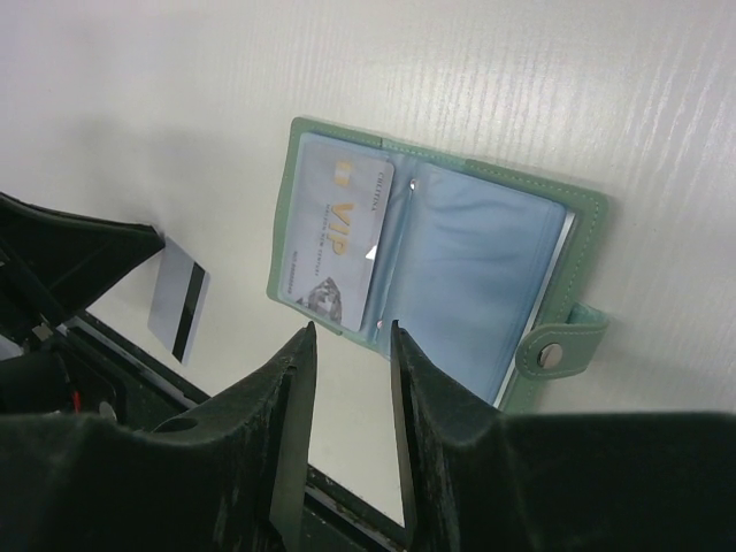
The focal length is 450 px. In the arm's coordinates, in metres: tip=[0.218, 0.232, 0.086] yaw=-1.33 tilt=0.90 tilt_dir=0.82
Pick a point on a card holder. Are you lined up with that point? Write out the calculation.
Card holder: pixel (484, 250)
Where the gripper would land if lowered vertically: (438, 303)
Gap right in the picture: about 0.021 m
Gap up in the picture: about 0.025 m
Picture right, in the arm's axes = (cos(yaw), sin(yaw)) = (cos(-1.33), sin(-1.33)) = (0.238, -0.971)
Picture up, in the arm's axes = (-sin(yaw), cos(yaw)) = (0.971, 0.238)
Move = gap right * picture right + gap up * picture up = 0.021 * (0.238, -0.971) + 0.025 * (0.971, 0.238) = (0.029, -0.014) m
Target = tip + move = (0.218, 0.232) + (0.029, -0.014) = (0.247, 0.218) m
Distance to move = sqrt(0.029^2 + (-0.014)^2) = 0.032 m
Lined up (within 0.02 m)? 0.032 >= 0.02, so no
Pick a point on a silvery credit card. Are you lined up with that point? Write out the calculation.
Silvery credit card: pixel (340, 183)
Where the gripper would land if lowered vertically: (438, 303)
Gap right in the picture: about -0.052 m
Gap up in the picture: about 0.054 m
Picture right, in the arm's axes = (cos(yaw), sin(yaw)) = (cos(-1.33), sin(-1.33)) = (0.238, -0.971)
Picture up, in the arm's axes = (-sin(yaw), cos(yaw)) = (0.971, 0.238)
Move = gap right * picture right + gap up * picture up = -0.052 * (0.238, -0.971) + 0.054 * (0.971, 0.238) = (0.040, 0.063) m
Target = tip + move = (0.218, 0.232) + (0.040, 0.063) = (0.258, 0.295) m
Distance to move = sqrt(0.040^2 + 0.063^2) = 0.075 m
Lined up (within 0.02 m)? 0.075 >= 0.02, so no
